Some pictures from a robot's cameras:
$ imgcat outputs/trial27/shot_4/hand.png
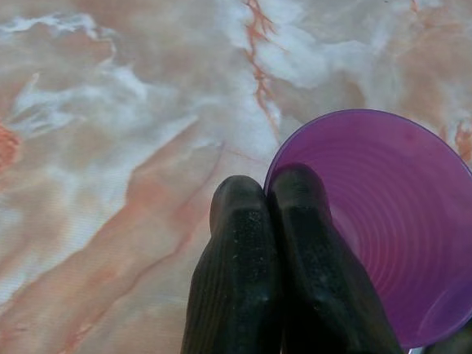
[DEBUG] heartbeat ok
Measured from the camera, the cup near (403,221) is 13.6 cm away.
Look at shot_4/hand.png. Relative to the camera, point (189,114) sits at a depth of 21.5 cm.
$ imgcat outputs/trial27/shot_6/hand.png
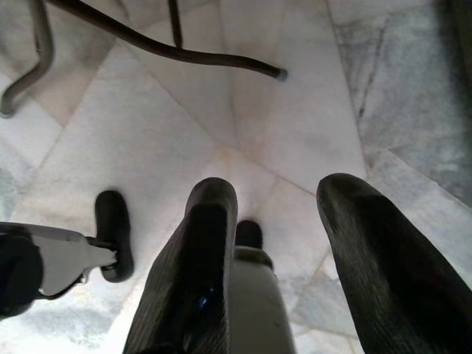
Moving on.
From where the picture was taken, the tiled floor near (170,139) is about 65.1 cm away.
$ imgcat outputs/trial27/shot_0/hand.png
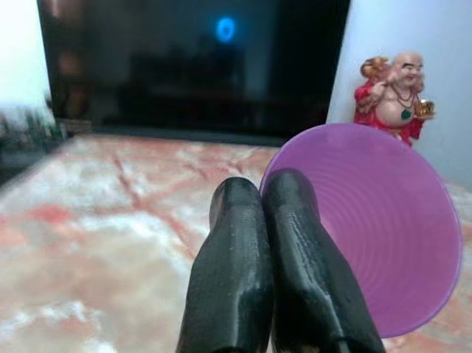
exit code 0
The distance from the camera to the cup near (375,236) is 13.7 cm.
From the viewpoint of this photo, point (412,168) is 12.1 cm away.
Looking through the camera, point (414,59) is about 117.2 cm away.
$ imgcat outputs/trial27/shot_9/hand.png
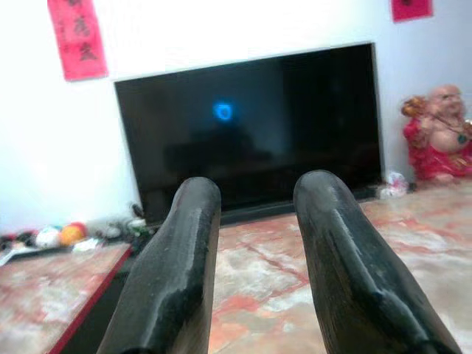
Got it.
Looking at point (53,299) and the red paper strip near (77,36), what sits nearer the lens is point (53,299).
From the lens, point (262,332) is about 40.9 cm away.
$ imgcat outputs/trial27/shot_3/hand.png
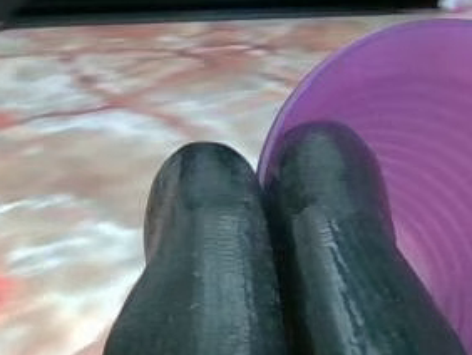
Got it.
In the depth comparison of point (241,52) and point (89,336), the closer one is point (89,336).
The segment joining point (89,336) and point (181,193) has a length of 28.2 cm.
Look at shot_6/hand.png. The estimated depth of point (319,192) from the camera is 10.4 cm.
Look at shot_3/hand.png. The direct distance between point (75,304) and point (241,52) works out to 51.9 cm.
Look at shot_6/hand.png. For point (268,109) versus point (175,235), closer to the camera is point (175,235).
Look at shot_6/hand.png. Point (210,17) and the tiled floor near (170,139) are 28.9 cm apart.
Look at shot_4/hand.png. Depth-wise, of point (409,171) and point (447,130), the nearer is point (409,171).
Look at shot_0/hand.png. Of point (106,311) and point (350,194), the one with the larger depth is point (106,311).
